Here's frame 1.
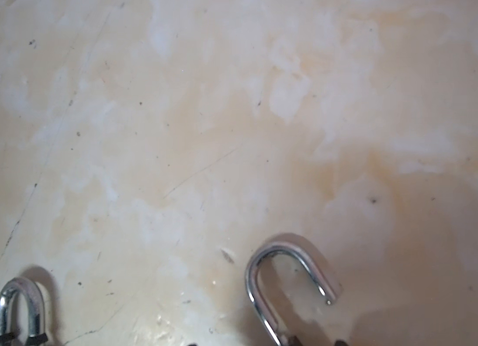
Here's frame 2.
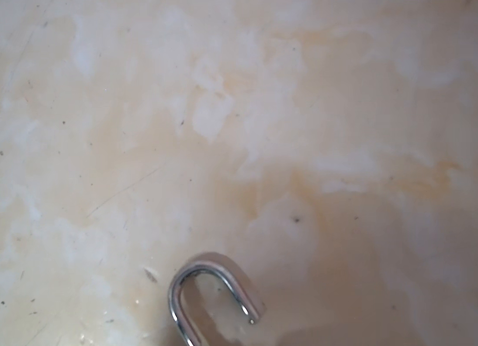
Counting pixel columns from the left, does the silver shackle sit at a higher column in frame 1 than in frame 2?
yes

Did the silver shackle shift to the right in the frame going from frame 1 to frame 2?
no

